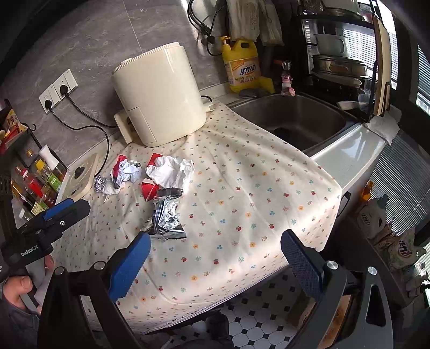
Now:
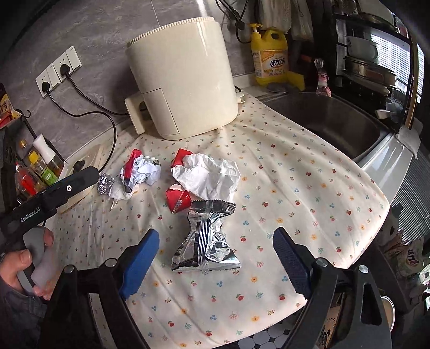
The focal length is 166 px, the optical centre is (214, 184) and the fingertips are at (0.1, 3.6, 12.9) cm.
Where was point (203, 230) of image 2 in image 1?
[159, 208]
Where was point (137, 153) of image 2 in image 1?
[122, 158]
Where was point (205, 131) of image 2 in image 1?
[177, 138]
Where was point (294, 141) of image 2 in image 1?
[247, 139]
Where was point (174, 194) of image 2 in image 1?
[147, 186]
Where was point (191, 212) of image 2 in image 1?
[155, 197]
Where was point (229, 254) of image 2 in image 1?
[178, 226]
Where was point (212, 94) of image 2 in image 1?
[181, 108]
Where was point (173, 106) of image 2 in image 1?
[149, 120]
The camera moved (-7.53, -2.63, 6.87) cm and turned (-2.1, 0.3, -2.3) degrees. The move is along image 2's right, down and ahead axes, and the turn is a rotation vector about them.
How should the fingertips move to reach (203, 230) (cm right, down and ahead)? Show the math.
Match in image 1: (159, 208)
Lens distortion: too large to triangulate
Estimated depth ≈ 17.5 cm
Right of the camera ≈ -1.3 cm
Down from the camera ≈ 5.0 cm
From the fingertips = (right, down, depth) - fingertips = (-1.3, 5.0, 17.5) - (0.1, 3.6, 12.9) = (-1.4, 1.4, 4.6) cm
Between the fingers? no
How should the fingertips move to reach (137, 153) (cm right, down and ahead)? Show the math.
Match in image 1: (122, 158)
Lens distortion: too large to triangulate
Estimated depth ≈ 25.8 cm
Right of the camera ≈ -13.2 cm
Down from the camera ≈ -5.2 cm
From the fingertips = (right, down, depth) - fingertips = (-13.2, -5.2, 25.8) - (0.1, 3.6, 12.9) = (-13.3, -8.8, 12.9) cm
Between the fingers? no
